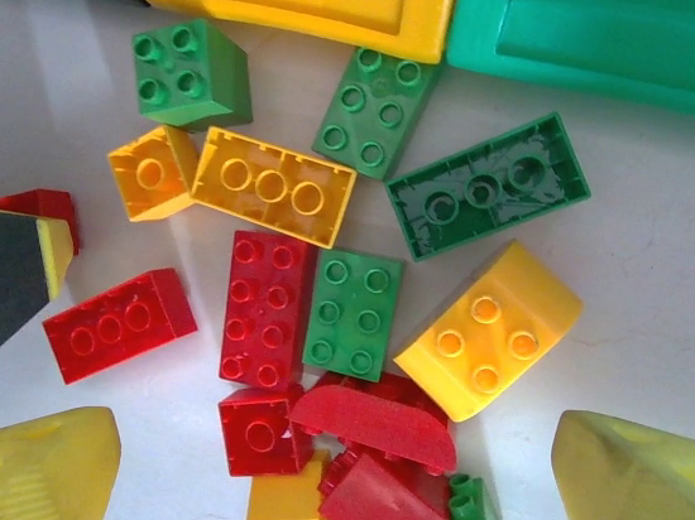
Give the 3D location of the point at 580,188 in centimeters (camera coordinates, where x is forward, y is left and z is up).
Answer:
(17.0, -7.9, 2.4)

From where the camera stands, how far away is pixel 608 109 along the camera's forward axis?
0.187m

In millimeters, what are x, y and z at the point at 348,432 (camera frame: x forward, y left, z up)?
(184, 0, -64)

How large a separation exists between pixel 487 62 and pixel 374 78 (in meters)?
0.042

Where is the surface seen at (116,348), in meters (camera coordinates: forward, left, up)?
(0.216, 0.102, -0.039)

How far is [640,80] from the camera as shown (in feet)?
0.505

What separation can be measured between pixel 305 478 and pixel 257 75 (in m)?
0.174

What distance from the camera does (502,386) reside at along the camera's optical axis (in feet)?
0.537

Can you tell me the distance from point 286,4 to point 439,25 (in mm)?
56

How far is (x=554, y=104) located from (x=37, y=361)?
0.273m

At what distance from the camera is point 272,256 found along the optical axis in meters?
0.195

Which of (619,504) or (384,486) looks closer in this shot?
(619,504)

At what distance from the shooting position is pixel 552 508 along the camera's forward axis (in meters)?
0.200

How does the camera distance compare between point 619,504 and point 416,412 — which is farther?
point 416,412

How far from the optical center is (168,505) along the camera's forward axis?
0.239 metres

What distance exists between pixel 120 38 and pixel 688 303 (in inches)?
10.50

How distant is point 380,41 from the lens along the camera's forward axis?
171mm

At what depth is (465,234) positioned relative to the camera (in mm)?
182

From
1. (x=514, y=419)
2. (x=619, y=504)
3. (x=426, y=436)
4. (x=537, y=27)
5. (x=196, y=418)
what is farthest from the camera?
(x=196, y=418)

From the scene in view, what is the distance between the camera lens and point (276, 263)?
0.639 ft

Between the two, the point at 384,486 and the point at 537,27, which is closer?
the point at 537,27

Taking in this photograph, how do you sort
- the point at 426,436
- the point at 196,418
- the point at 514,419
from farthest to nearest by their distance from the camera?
the point at 196,418 > the point at 514,419 > the point at 426,436

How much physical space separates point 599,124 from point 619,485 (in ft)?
0.494
